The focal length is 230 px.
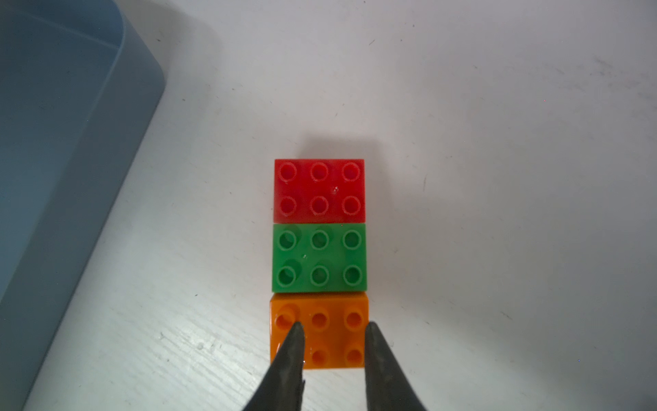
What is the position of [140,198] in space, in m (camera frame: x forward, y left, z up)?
(0.153, 0.126, 0.003)

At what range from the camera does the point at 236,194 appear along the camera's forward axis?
155 millimetres

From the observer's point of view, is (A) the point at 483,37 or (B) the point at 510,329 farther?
(A) the point at 483,37

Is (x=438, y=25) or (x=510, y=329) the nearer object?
(x=510, y=329)

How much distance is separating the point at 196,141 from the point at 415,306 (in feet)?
0.589

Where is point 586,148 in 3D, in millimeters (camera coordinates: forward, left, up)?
(168, -187, 38)

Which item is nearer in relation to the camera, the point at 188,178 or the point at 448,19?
the point at 188,178

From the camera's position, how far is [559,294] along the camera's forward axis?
0.507ft

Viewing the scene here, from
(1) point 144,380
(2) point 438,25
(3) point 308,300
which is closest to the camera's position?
(3) point 308,300

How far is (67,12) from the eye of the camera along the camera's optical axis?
15.9cm

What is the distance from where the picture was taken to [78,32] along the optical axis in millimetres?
162

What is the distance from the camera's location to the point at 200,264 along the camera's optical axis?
149mm

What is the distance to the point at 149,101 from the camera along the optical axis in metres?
0.152

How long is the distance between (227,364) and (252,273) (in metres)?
0.054

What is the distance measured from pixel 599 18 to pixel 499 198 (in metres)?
0.166

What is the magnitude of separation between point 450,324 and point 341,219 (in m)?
0.103

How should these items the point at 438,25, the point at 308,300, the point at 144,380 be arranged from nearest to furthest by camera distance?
the point at 308,300
the point at 144,380
the point at 438,25

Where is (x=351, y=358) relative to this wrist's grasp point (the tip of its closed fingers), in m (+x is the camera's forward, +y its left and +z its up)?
(0.017, -0.009, -0.019)

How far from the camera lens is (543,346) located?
15.0cm

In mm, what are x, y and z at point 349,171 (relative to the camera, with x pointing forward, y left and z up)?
(122, -10, 16)

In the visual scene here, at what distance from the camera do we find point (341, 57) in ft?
0.556

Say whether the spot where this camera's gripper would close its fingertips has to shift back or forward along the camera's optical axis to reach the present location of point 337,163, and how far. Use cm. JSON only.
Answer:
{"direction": "forward", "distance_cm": 2.7}

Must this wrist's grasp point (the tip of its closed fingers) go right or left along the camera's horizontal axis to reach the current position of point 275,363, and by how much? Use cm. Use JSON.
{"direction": "left", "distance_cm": 1.8}

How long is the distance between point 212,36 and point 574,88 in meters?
0.273

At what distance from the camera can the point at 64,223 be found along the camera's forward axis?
0.126 meters

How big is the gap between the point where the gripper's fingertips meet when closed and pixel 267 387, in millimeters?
37

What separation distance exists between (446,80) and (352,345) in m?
0.177
